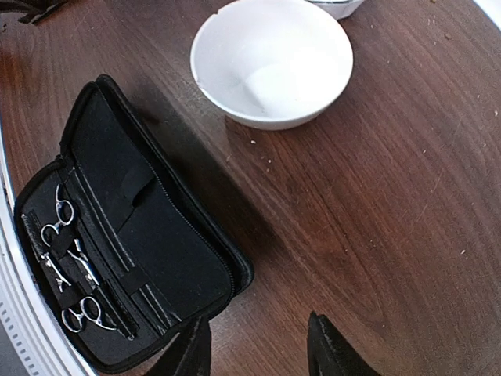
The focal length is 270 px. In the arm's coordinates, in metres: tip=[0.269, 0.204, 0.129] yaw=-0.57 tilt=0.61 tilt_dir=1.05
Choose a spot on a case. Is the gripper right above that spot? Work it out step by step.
Case: at (167, 266)
Spot straight below the gripper: (264, 280)
Error right in the image ≈ -0.074 m
Error up in the image ≈ 0.013 m
Image right, in the arm's axes = (cos(yaw), sin(yaw)) = (cos(-0.57), sin(-0.57)) = (0.842, -0.540)
Image up, in the arm's axes = (-sin(yaw), cos(yaw)) = (0.540, 0.842)
Move = error right * image right + error up * image up = -0.074 * (0.842, -0.540) + 0.013 * (0.540, 0.842) = (-0.055, 0.051) m
Goal = tip + move = (0.269, 0.204) + (-0.055, 0.051) = (0.214, 0.255) m
Distance to move = sqrt((-0.055)^2 + 0.051^2) = 0.075 m
Lined up (within 0.02 m)? 0.075 >= 0.02, so no
